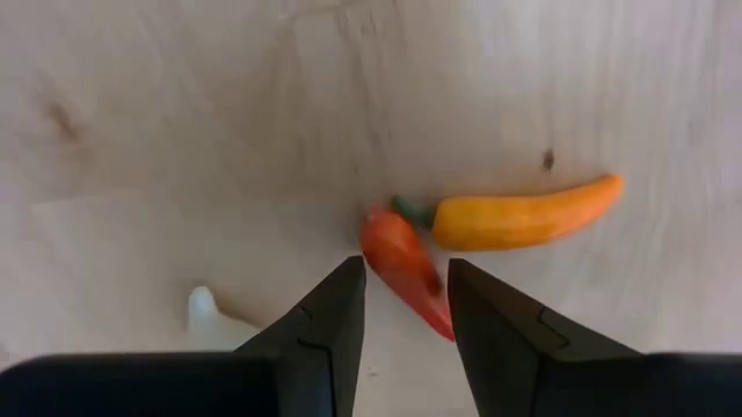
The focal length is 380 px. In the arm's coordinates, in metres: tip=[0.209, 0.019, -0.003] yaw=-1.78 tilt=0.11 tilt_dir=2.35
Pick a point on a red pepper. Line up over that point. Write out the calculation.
Red pepper: at (399, 250)
Where the gripper would land: (408, 274)
Error right in the image ≈ -0.002 m
Error up in the image ≈ 0.011 m
Image right, in the arm's axes = (cos(yaw), sin(yaw)) = (cos(-1.78), sin(-1.78)) = (-0.208, -0.978)
Image up, in the arm's axes = (-sin(yaw), cos(yaw)) = (0.978, -0.208)
Move = error right × image right + error up × image up = -0.002 × (-0.208, -0.978) + 0.011 × (0.978, -0.208) = (0.011, 0.000) m
New position = tip + move = (0.209, 0.019) + (0.011, 0.000) = (0.220, 0.019) m
Distance to move = √(0.011² + 0.000²) = 0.011 m
Lined up to begin with (within 0.02 m)? 0.011 < 0.02, so yes
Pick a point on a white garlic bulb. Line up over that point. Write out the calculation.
White garlic bulb: at (208, 312)
Where the gripper would land: (408, 274)
Error right in the image ≈ -0.064 m
Error up in the image ≈ -0.019 m
Image right, in the arm's axes = (cos(yaw), sin(yaw)) = (cos(-1.78), sin(-1.78)) = (-0.208, -0.978)
Image up, in the arm's axes = (-sin(yaw), cos(yaw)) = (0.978, -0.208)
Move = error right × image right + error up × image up = -0.064 × (-0.208, -0.978) + (-0.019) × (0.978, -0.208) = (-0.005, 0.067) m
New position = tip + move = (0.209, 0.019) + (-0.005, 0.067) = (0.204, 0.086) m
Distance to move = √((-0.005)² + 0.067²) = 0.067 m
Lined up to begin with (within 0.02 m)? 0.067 ≥ 0.02, so no
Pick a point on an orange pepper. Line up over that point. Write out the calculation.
Orange pepper: at (523, 218)
Where the gripper would land: (408, 274)
Error right in the image ≈ 0.029 m
Error up in the image ≈ 0.021 m
Image right, in the arm's axes = (cos(yaw), sin(yaw)) = (cos(-1.78), sin(-1.78)) = (-0.208, -0.978)
Image up, in the arm's axes = (-sin(yaw), cos(yaw)) = (0.978, -0.208)
Move = error right × image right + error up × image up = 0.029 × (-0.208, -0.978) + 0.021 × (0.978, -0.208) = (0.015, -0.033) m
New position = tip + move = (0.209, 0.019) + (0.015, -0.033) = (0.224, -0.014) m
Distance to move = √(0.015² + (-0.033)²) = 0.036 m
Lined up to begin with (within 0.02 m)? 0.036 ≥ 0.02, so no
